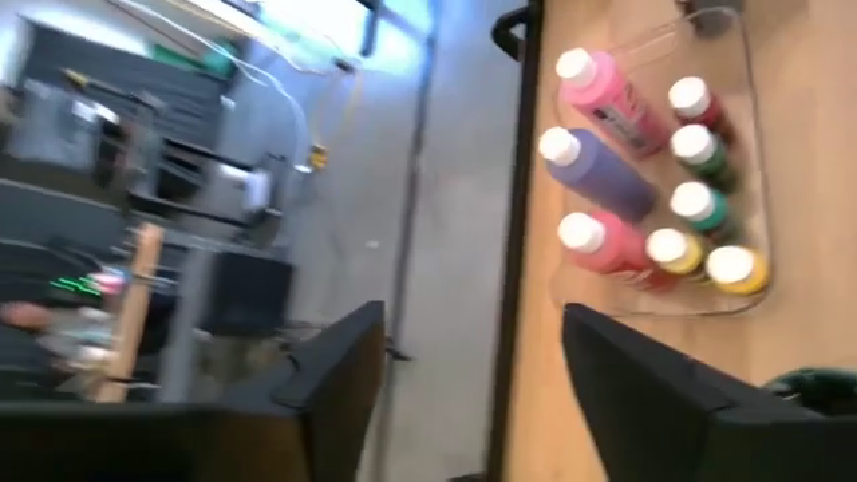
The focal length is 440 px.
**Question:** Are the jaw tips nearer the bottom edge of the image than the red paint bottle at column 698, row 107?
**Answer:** yes

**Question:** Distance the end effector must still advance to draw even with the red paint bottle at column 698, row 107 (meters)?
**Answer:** ~0.274m

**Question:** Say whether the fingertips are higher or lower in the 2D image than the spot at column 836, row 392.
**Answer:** higher

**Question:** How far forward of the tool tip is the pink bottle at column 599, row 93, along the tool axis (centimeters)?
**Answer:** ~30.0cm

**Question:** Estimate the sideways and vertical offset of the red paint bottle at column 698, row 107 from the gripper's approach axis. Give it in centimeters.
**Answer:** 20.7cm to the right / 4.1cm up

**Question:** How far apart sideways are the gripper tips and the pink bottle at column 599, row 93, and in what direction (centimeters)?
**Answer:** 13.3cm to the right

